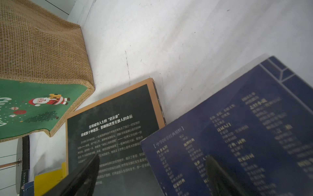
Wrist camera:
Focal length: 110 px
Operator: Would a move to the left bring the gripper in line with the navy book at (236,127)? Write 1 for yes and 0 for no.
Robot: 0
